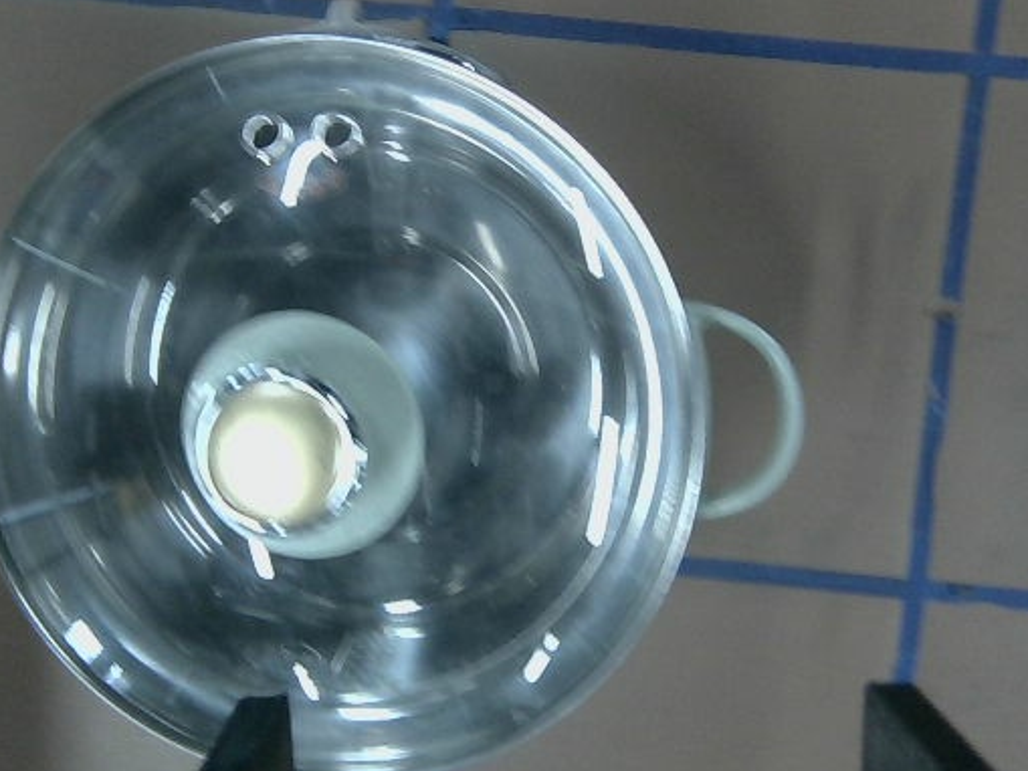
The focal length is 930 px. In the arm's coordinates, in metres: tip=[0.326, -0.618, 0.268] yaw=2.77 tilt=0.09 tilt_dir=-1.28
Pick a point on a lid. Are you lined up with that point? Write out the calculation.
Lid: pixel (332, 408)
Spot straight below the gripper: (563, 485)
Offset right in the image ≈ -0.061 m
Offset up in the image ≈ 0.047 m
Image right, in the arm's axes = (cos(yaw), sin(yaw)) = (cos(2.77), sin(2.77)) = (-0.932, 0.363)
Image up, in the arm's axes = (-sin(yaw), cos(yaw)) = (-0.363, -0.932)
Move = offset right * image right + offset up * image up = -0.061 * (-0.932, 0.363) + 0.047 * (-0.363, -0.932) = (0.040, -0.066) m
Goal = tip + move = (0.326, -0.618) + (0.040, -0.066) = (0.366, -0.684) m
Distance to move = sqrt(0.040^2 + (-0.066)^2) = 0.077 m
Lined up (within 0.02 m)? 0.077 >= 0.02, so no
